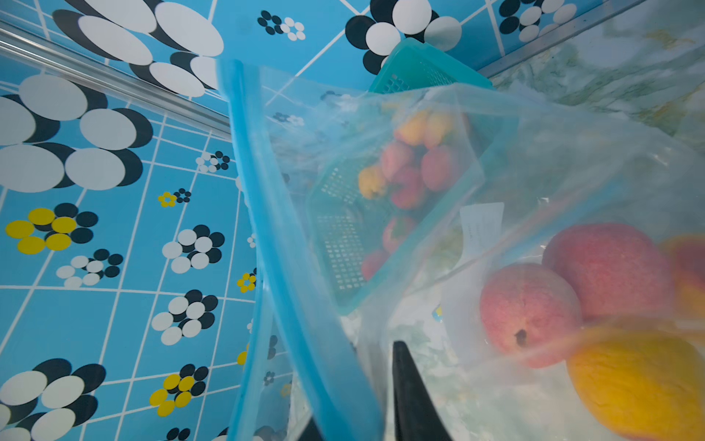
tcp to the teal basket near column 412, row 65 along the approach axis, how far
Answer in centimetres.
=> roughly 39.7 centimetres
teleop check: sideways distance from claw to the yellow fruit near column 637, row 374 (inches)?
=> right 6.9 inches
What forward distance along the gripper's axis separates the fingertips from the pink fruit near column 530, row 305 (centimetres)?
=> roughly 9.2 centimetres
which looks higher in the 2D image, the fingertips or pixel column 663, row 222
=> pixel column 663, row 222
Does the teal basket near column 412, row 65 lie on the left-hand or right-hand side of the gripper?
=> right
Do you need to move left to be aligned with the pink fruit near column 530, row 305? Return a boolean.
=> false
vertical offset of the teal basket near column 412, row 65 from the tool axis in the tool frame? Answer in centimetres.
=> up 11.3 centimetres
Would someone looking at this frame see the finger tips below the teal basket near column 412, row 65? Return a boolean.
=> true
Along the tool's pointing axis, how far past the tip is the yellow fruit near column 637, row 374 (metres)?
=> roughly 0.039 metres
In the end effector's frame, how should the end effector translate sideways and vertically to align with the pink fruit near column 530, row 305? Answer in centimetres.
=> right 13.6 centimetres / down 6.7 centimetres
